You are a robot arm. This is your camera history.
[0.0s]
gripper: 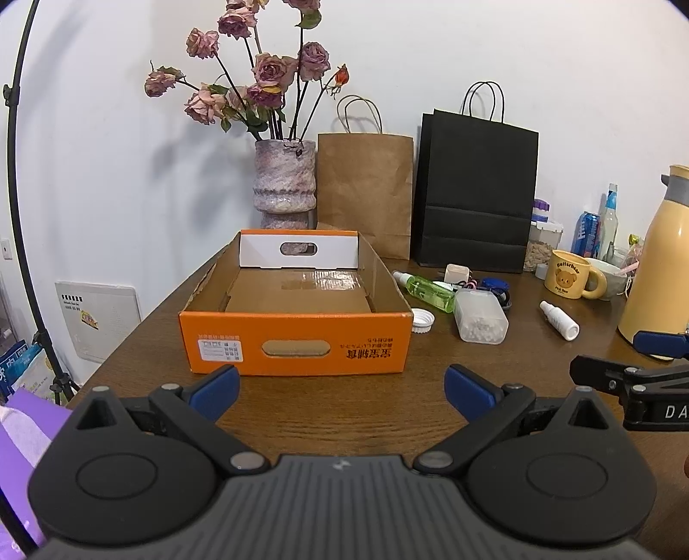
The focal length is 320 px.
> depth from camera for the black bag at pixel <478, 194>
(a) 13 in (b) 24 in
(b)
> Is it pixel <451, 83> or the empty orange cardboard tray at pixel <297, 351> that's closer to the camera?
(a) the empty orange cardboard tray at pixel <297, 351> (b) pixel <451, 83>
(a)
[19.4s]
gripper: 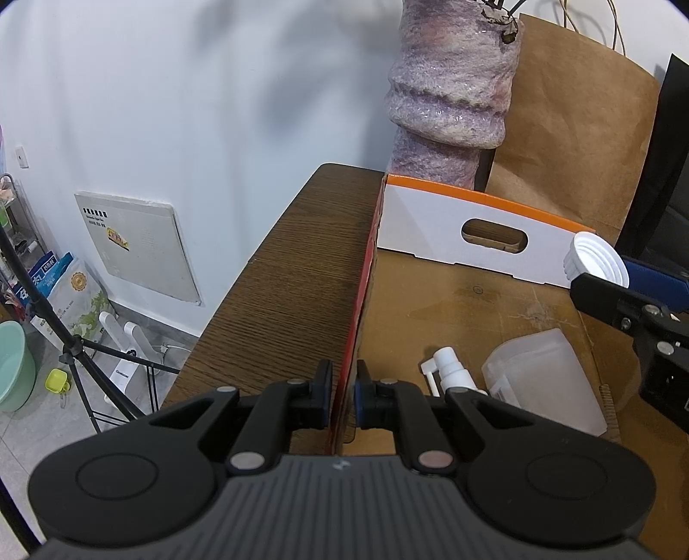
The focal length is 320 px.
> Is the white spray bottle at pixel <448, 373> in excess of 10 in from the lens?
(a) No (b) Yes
(a)
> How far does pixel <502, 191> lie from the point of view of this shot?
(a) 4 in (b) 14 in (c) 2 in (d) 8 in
(b)
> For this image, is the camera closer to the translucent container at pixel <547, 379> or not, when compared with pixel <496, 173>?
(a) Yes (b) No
(a)
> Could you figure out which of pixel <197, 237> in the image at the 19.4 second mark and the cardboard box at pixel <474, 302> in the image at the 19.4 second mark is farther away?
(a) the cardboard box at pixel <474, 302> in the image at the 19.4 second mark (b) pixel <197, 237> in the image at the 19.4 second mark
(b)
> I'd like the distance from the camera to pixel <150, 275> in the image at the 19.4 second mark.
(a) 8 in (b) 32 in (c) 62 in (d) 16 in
(b)
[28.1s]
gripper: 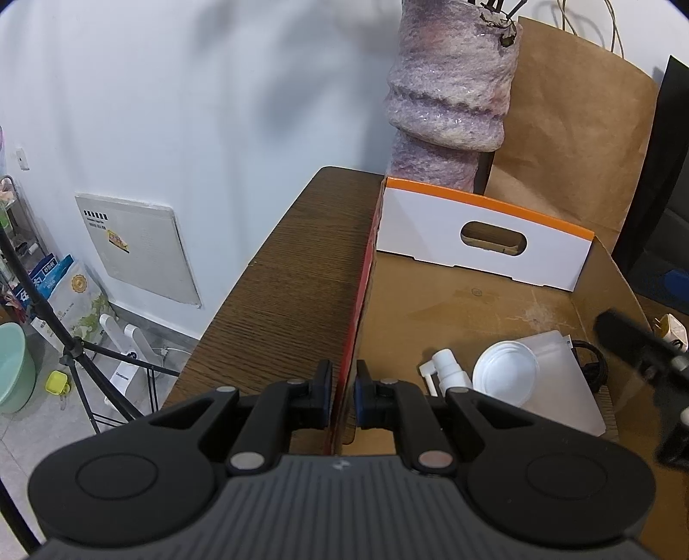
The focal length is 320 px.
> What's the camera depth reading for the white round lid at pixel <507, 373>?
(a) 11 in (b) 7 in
(b)
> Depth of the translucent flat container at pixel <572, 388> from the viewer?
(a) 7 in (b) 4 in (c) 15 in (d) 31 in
(a)
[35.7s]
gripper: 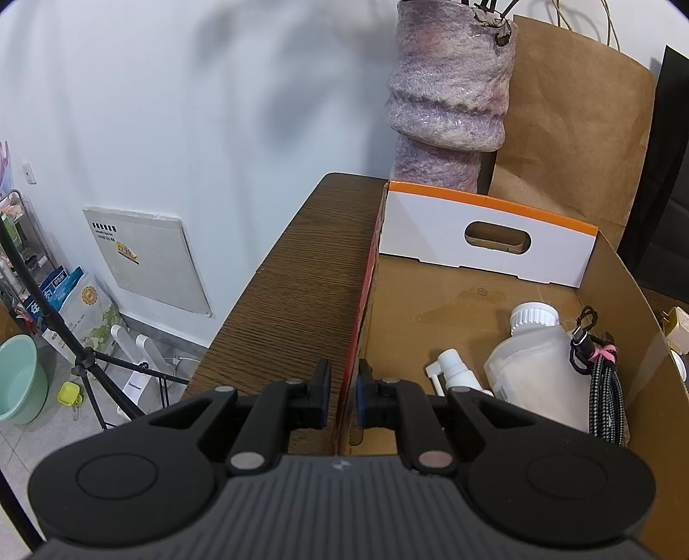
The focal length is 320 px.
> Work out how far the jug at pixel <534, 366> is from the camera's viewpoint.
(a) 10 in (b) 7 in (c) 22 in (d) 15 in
(b)
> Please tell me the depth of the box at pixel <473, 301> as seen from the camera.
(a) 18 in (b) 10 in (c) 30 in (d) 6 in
(b)
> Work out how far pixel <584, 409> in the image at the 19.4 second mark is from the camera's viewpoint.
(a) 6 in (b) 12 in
(a)
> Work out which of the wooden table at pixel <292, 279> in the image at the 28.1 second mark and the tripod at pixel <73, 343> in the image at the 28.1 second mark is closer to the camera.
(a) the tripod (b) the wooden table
(b)
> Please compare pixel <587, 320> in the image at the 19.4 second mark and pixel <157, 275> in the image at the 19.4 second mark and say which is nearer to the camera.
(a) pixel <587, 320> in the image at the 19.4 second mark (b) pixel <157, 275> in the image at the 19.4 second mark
(a)
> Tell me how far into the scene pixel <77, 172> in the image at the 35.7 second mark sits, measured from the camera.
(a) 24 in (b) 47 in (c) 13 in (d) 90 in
(a)
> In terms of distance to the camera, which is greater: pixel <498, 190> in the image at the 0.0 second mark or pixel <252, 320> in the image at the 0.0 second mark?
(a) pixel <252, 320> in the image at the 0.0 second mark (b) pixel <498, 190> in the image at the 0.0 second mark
(b)
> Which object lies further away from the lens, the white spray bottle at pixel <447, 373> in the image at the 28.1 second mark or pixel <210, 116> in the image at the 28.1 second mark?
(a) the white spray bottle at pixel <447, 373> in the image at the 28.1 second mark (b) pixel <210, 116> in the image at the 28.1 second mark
(b)
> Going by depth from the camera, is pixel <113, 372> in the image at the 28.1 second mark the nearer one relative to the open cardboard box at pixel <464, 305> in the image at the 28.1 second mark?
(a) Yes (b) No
(b)
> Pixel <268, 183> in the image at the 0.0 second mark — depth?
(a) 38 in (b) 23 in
(b)
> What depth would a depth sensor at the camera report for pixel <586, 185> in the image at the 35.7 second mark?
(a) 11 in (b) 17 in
(a)
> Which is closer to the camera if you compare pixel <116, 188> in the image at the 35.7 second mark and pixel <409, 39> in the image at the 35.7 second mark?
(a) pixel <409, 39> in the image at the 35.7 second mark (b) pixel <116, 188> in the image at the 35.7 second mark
(a)
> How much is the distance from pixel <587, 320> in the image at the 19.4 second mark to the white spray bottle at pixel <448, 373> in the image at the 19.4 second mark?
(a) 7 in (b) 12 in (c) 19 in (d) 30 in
(a)
